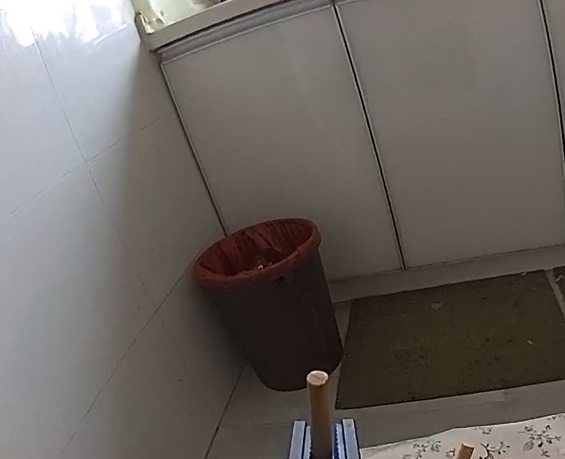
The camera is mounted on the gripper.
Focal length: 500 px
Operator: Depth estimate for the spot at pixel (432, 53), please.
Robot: Around 35.9 inches.
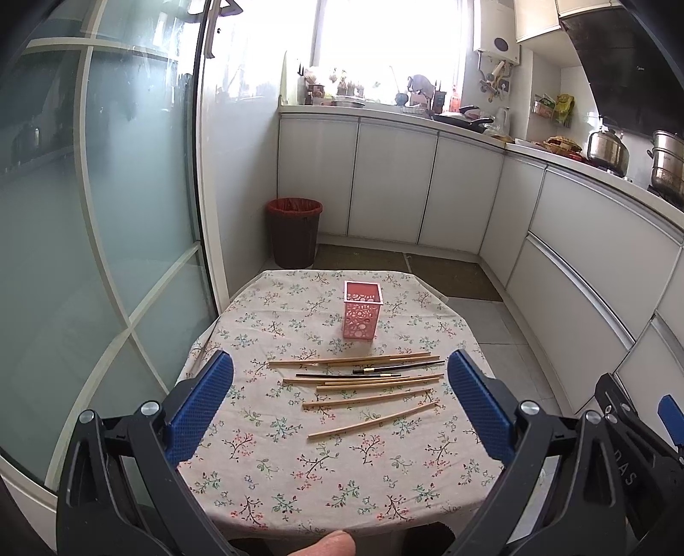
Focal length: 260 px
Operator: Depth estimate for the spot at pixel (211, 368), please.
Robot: Around 3.6 inches.
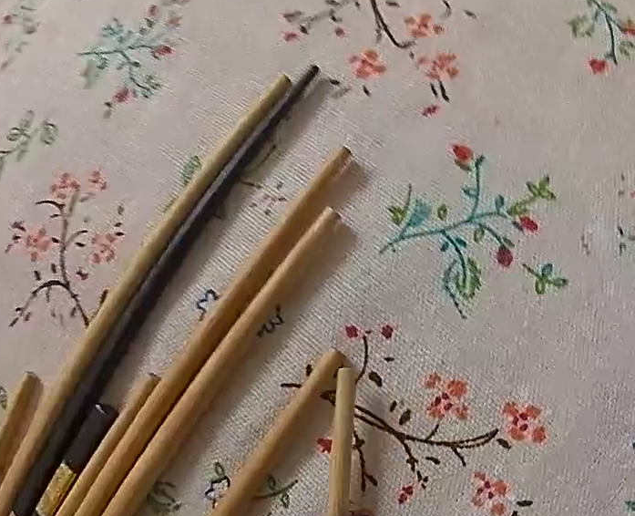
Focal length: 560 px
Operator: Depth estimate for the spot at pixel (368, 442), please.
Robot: Around 4.9 inches.
